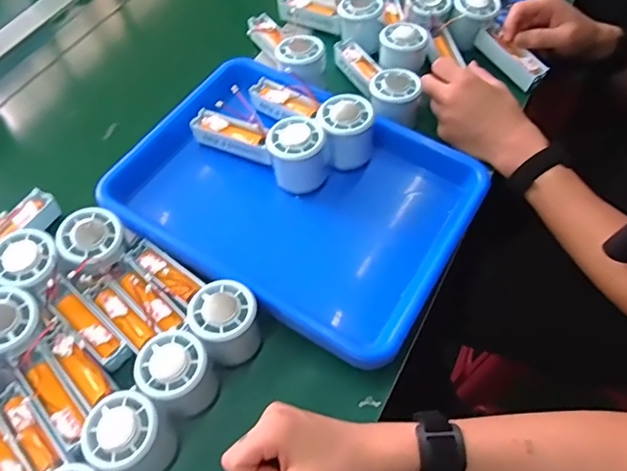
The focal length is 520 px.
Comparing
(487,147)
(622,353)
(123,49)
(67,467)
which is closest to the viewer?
(67,467)

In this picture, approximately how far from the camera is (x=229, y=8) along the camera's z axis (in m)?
1.15

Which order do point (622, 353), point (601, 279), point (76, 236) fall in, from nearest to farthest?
point (76, 236) < point (601, 279) < point (622, 353)

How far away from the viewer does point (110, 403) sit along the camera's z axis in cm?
39.4

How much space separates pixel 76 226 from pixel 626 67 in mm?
684

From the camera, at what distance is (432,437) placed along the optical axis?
389 mm

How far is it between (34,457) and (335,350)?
250 mm

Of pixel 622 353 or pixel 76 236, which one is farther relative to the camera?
pixel 622 353

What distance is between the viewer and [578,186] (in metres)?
0.54

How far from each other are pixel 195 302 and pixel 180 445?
119 millimetres

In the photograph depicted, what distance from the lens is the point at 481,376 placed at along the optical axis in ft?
3.48

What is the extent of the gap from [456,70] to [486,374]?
69.4cm

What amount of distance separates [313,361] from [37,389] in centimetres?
23.7

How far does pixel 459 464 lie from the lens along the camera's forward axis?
38.8 centimetres

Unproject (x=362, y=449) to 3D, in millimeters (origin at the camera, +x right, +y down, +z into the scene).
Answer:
(36, 158, 381)

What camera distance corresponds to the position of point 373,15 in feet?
2.11

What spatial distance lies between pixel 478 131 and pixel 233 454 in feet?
1.38

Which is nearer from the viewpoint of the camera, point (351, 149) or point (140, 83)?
point (351, 149)

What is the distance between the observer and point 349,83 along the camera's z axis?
677 millimetres

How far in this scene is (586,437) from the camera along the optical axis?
0.39m

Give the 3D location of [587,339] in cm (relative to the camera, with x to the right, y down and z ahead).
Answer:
(37.5, 14.3, 71.3)

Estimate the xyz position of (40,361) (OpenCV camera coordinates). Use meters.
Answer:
(-0.230, 0.107, 0.432)

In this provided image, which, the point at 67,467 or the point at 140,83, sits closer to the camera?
the point at 67,467
